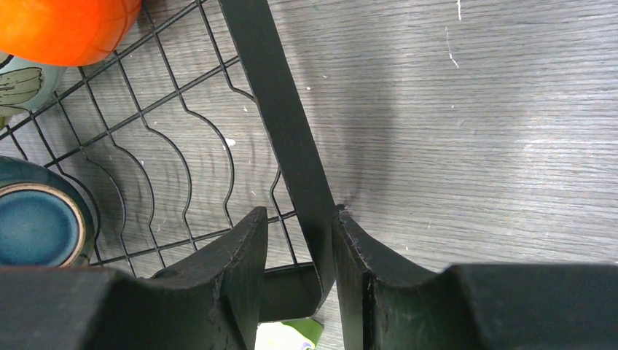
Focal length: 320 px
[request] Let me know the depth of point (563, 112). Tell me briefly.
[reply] Around 144 mm.
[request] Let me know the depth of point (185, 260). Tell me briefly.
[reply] Around 87 mm.
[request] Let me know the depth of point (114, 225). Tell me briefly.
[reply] Around 272 mm.
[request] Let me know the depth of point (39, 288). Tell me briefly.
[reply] Around 33 mm.
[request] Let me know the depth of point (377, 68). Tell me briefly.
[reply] Around 167 mm.
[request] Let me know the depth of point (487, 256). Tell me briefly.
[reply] Around 172 mm.
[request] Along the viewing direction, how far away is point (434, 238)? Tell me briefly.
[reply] Close to 179 mm.
